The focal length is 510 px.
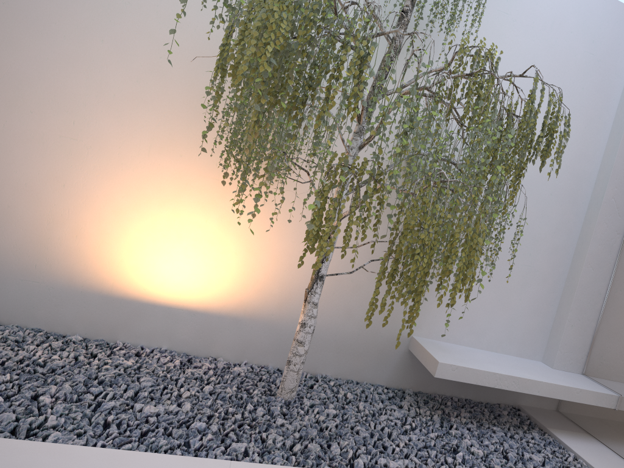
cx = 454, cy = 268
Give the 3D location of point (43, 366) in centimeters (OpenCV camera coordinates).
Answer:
(-211, 50, 263)

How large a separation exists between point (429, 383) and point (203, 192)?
2.11 m

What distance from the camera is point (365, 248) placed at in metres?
3.68

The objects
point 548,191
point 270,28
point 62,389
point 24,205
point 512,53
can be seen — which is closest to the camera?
point 270,28

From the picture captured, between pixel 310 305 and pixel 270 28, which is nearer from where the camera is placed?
pixel 270 28

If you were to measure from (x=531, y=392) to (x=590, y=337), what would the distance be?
37.4 inches

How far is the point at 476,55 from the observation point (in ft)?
8.18

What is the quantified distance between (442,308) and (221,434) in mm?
1879

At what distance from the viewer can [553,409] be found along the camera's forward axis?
4397mm

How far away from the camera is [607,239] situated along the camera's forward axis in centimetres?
414

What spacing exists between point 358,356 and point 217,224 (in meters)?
1.34

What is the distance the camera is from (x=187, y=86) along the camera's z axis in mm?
3188

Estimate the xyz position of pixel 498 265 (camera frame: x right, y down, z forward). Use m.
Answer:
(0.34, -0.03, 4.05)

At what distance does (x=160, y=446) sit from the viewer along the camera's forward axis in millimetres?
2142

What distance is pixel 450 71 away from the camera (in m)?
2.44

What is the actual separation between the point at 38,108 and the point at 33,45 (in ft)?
1.15

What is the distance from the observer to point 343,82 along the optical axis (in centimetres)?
216

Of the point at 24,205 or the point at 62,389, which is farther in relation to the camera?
the point at 24,205

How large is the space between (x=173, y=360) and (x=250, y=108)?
1.62 meters

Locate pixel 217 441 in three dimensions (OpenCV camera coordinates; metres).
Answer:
(-1.08, 0.79, 2.35)

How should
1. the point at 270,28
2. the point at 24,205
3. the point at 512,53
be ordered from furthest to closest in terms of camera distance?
the point at 512,53
the point at 24,205
the point at 270,28

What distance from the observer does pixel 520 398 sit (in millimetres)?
4269

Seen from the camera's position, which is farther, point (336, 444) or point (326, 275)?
point (326, 275)
